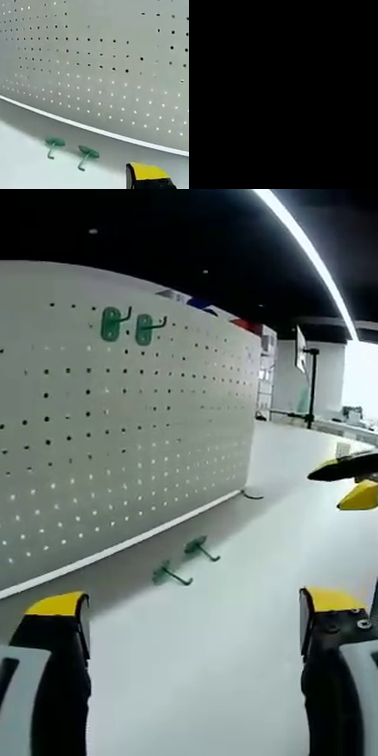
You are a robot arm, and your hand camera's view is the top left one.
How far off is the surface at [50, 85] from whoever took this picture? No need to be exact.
approximately 0.40 metres

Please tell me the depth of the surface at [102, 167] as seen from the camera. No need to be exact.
approximately 0.29 metres

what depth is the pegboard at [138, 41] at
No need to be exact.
approximately 0.28 metres

